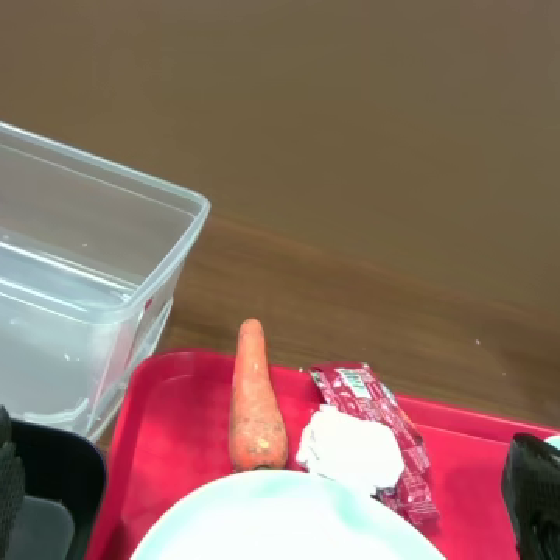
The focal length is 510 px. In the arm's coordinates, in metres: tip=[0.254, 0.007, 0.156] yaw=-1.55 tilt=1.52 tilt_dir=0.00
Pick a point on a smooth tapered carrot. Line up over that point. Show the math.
Smooth tapered carrot: pixel (257, 395)
Spot straight below the gripper: below the image
Error right in the image ≈ 0.040 m
Error up in the image ≈ 0.170 m
Image right, in the arm's axes = (cos(yaw), sin(yaw)) = (cos(-1.55), sin(-1.55)) = (0.021, -1.000)
Image up, in the arm's axes = (-sin(yaw), cos(yaw)) = (1.000, 0.021)
Move = error right * image right + error up * image up = 0.040 * (0.021, -1.000) + 0.170 * (1.000, 0.021) = (0.171, -0.036) m
New position = tip + move = (0.254, 0.007) + (0.171, -0.036) = (0.425, -0.029) m
Length of the move = sqrt(0.171^2 + (-0.036)^2) = 0.175 m
Lined up before the move (within 0.02 m)? 0.175 >= 0.02, so no
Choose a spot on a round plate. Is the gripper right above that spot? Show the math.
Round plate: pixel (285, 521)
Spot straight below the gripper: below the image
Error right in the image ≈ 0.064 m
Error up in the image ≈ 0.106 m
Image right, in the arm's axes = (cos(yaw), sin(yaw)) = (cos(-1.55), sin(-1.55)) = (0.021, -1.000)
Image up, in the arm's axes = (-sin(yaw), cos(yaw)) = (1.000, 0.021)
Move = error right * image right + error up * image up = 0.064 * (0.021, -1.000) + 0.106 * (1.000, 0.021) = (0.107, -0.062) m
New position = tip + move = (0.254, 0.007) + (0.107, -0.062) = (0.361, -0.055) m
Length of the move = sqrt(0.107^2 + (-0.062)^2) = 0.124 m
Lined up (within 0.02 m)? 0.124 >= 0.02, so no
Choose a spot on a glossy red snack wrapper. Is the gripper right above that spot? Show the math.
Glossy red snack wrapper: pixel (378, 408)
Spot straight below the gripper: below the image
Error right in the image ≈ 0.133 m
Error up in the image ≈ 0.201 m
Image right, in the arm's axes = (cos(yaw), sin(yaw)) = (cos(-1.55), sin(-1.55)) = (0.021, -1.000)
Image up, in the arm's axes = (-sin(yaw), cos(yaw)) = (1.000, 0.021)
Move = error right * image right + error up * image up = 0.133 * (0.021, -1.000) + 0.201 * (1.000, 0.021) = (0.204, -0.129) m
New position = tip + move = (0.254, 0.007) + (0.204, -0.129) = (0.458, -0.122) m
Length of the move = sqrt(0.204^2 + (-0.129)^2) = 0.241 m
Lined up (within 0.02 m)? 0.241 >= 0.02, so no
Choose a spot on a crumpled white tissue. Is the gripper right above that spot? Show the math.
Crumpled white tissue: pixel (353, 444)
Spot straight below the gripper: below the image
Error right in the image ≈ 0.096 m
Error up in the image ≈ 0.142 m
Image right, in the arm's axes = (cos(yaw), sin(yaw)) = (cos(-1.55), sin(-1.55)) = (0.021, -1.000)
Image up, in the arm's axes = (-sin(yaw), cos(yaw)) = (1.000, 0.021)
Move = error right * image right + error up * image up = 0.096 * (0.021, -1.000) + 0.142 * (1.000, 0.021) = (0.144, -0.093) m
New position = tip + move = (0.254, 0.007) + (0.144, -0.093) = (0.398, -0.086) m
Length of the move = sqrt(0.144^2 + (-0.093)^2) = 0.171 m
Lined up (within 0.02 m)? 0.171 >= 0.02, so no
